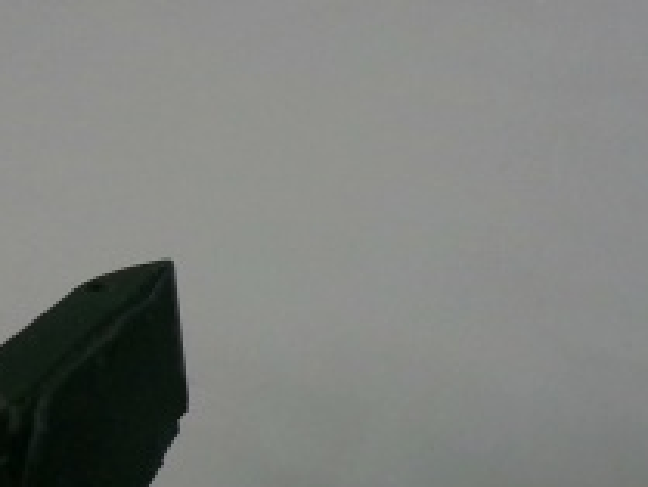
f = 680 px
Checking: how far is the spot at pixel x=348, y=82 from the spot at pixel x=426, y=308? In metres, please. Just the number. 0.111
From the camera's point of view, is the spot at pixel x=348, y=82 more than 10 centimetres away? Yes
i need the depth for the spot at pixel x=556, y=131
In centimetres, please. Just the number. 21.6
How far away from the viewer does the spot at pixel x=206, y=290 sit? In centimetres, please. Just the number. 19.7
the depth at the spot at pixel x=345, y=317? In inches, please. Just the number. 7.1
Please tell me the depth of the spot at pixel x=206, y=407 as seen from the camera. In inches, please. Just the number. 6.7
